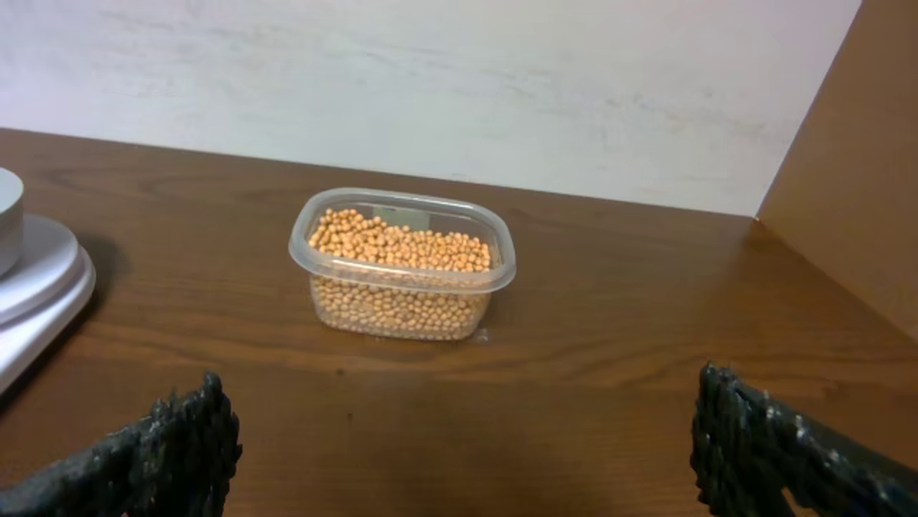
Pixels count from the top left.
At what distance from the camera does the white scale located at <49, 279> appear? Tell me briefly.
Roughly 29.1 centimeters.
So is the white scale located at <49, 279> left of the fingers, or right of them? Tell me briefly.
Left!
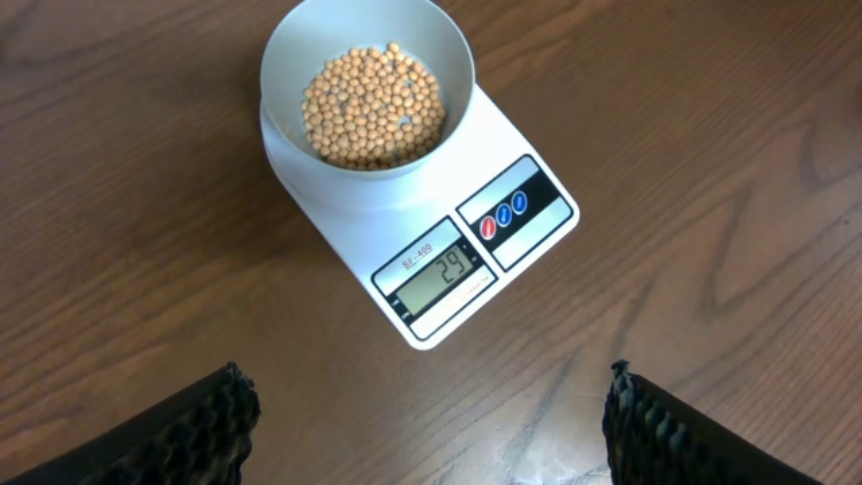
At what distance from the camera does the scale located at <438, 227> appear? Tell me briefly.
Roughly 29.5 centimeters.
